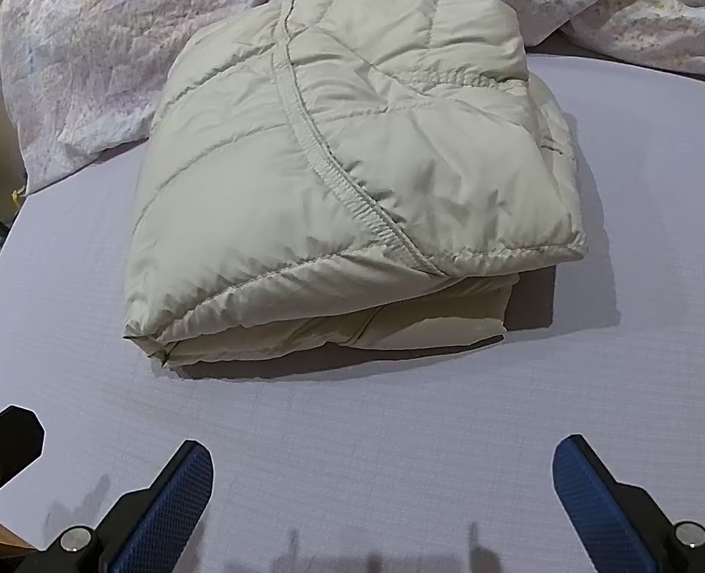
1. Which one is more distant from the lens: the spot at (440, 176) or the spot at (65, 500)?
the spot at (65, 500)
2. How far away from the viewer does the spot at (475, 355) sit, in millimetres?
261 millimetres
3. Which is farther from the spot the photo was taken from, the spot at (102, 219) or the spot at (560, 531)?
the spot at (102, 219)
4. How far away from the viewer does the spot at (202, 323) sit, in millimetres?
240 millimetres
